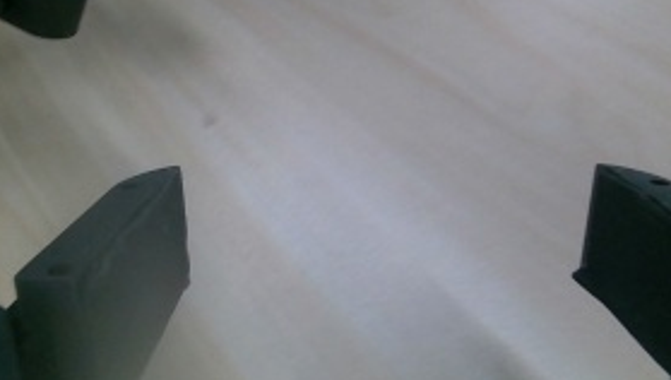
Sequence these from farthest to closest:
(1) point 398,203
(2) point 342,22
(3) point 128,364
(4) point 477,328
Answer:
(2) point 342,22 > (1) point 398,203 > (4) point 477,328 > (3) point 128,364

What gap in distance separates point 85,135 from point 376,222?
0.118 m

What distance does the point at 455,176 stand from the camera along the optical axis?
169 mm

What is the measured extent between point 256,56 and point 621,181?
0.158 meters

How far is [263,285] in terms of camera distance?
0.514 feet

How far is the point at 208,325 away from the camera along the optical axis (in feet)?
0.498

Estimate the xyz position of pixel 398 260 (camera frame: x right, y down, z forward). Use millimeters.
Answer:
(18, 21, 156)

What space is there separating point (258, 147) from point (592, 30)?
135 millimetres

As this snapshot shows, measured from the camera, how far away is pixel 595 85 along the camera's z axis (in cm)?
18.3

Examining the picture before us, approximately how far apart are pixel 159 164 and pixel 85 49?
83 mm

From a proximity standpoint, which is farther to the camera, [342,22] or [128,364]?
[342,22]

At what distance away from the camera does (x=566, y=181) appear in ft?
0.535

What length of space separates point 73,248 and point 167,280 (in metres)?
0.023

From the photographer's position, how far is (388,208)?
16.6cm

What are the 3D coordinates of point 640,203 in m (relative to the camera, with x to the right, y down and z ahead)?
(0.048, 0.002, 0.082)

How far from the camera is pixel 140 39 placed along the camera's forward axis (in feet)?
0.745

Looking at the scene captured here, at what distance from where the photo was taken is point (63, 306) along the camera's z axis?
62mm

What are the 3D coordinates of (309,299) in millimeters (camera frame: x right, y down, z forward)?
(-8, 31, 153)

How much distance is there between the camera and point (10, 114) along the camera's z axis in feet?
0.691

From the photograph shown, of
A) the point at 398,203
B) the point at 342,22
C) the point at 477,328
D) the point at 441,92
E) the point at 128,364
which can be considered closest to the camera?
the point at 128,364

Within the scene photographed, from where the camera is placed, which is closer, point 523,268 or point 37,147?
point 523,268

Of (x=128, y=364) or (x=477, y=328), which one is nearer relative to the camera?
(x=128, y=364)

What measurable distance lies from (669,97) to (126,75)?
206 millimetres
